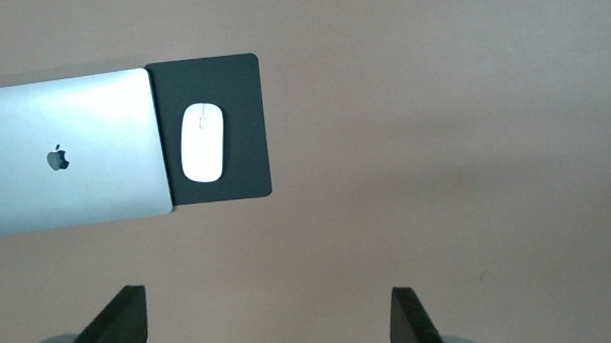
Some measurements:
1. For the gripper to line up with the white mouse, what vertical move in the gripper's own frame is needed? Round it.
I'd say 7 centimeters up.
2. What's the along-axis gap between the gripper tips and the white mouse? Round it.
Around 42 centimeters to go.
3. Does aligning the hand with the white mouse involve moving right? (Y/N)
N
